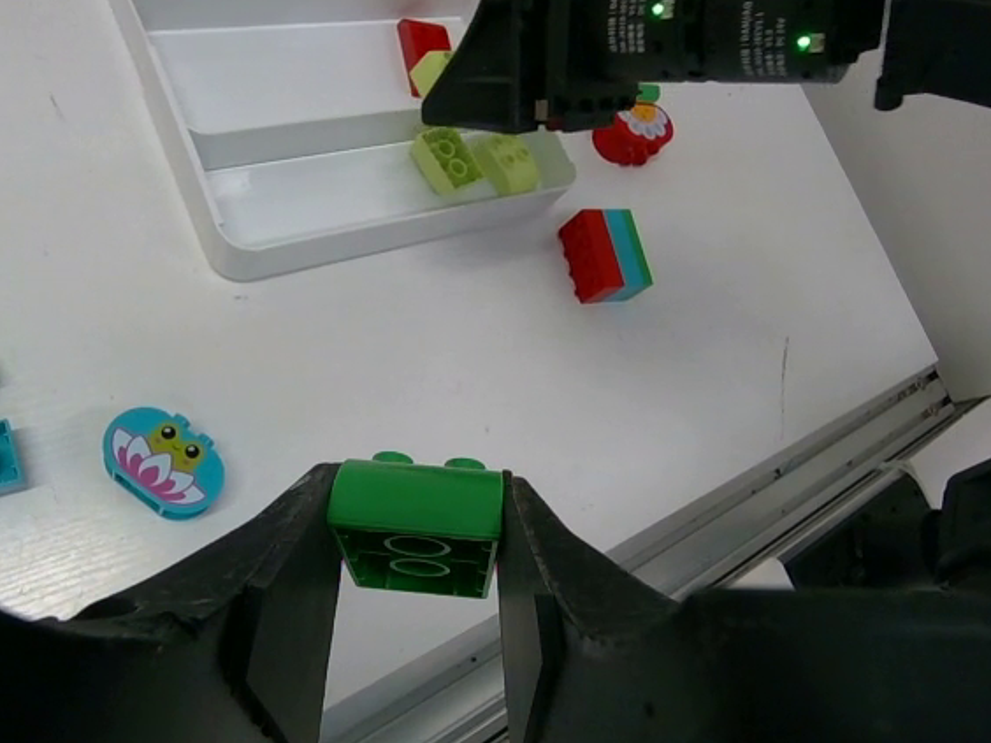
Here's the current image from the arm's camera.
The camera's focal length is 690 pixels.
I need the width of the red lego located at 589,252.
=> Approx. 3.5 cm.
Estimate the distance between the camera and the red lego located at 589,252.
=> Approx. 51.0 cm.
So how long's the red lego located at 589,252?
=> Approx. 6.8 cm.
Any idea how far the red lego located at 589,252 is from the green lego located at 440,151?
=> Approx. 13.0 cm.
